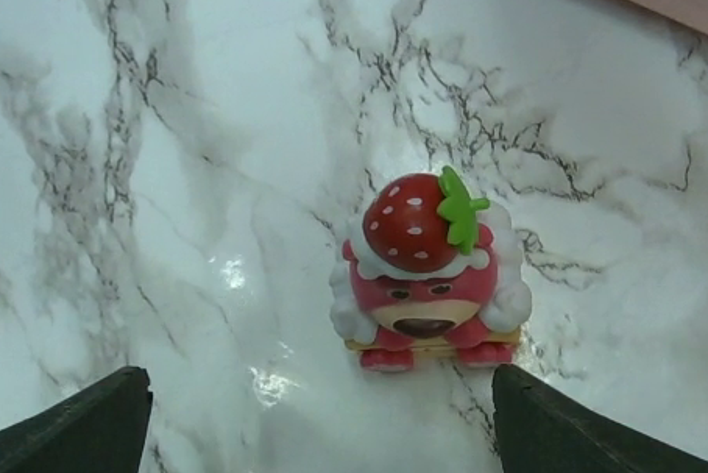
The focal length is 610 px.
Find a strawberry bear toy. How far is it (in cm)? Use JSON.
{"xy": [426, 275], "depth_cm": 13.3}
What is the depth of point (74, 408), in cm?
11.6
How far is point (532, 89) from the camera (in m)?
0.200
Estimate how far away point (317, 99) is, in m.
0.217
